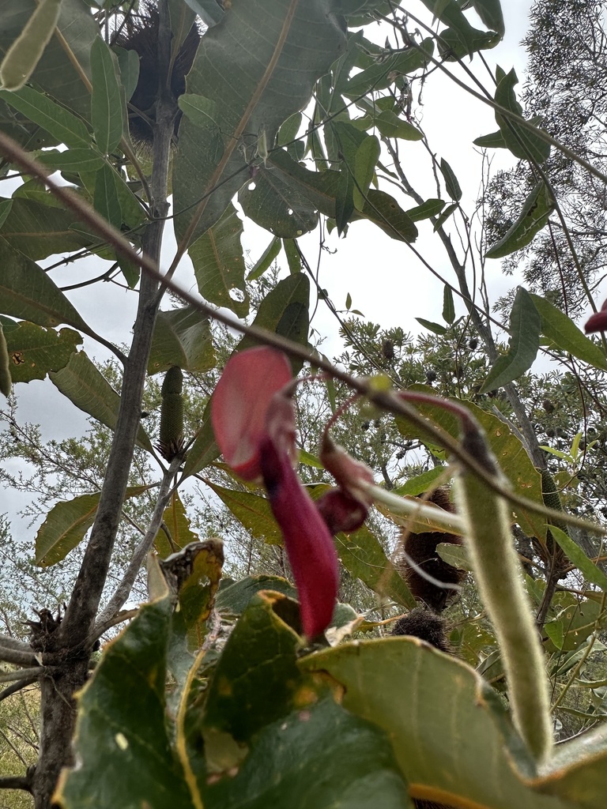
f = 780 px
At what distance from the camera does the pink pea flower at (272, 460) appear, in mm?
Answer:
About 141 mm.
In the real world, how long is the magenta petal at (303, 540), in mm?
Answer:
About 34 mm.
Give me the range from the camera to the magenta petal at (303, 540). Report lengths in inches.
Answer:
About 5 in.
